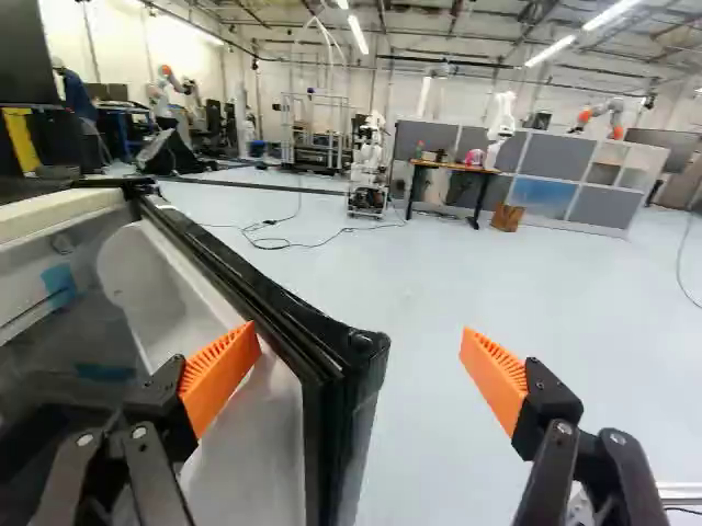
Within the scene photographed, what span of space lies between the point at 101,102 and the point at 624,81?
1170.2 cm

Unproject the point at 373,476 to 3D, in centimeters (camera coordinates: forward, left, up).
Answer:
(77.5, -3.4, -60.1)

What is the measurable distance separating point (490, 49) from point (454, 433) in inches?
359.88

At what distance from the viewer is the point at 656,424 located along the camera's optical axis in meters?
1.05

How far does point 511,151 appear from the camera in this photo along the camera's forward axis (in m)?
3.36

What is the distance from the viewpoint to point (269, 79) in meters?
7.32

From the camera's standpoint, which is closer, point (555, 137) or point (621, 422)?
point (621, 422)

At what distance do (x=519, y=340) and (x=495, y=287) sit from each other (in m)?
0.62

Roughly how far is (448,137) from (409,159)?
55.5 centimetres

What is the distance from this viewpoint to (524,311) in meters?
1.73

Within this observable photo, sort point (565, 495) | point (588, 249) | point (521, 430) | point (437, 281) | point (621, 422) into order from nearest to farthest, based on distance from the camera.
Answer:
point (565, 495) < point (521, 430) < point (621, 422) < point (437, 281) < point (588, 249)

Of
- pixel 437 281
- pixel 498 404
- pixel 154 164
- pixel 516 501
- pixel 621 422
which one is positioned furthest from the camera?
pixel 154 164

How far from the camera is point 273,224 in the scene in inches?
109.94

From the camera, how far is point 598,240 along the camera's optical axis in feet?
11.30

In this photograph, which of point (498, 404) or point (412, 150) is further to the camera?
point (412, 150)

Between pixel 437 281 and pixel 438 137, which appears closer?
pixel 437 281

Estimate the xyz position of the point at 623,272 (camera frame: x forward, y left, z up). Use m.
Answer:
(2.542, -2.586, 0.023)

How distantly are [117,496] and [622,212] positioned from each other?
501.2 cm

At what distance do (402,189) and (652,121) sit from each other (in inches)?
316.99

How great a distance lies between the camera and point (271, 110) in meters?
7.68

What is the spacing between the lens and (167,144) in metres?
4.24

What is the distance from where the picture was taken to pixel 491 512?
2.386ft

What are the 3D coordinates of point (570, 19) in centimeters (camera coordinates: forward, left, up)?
(583.2, -489.6, 600.5)
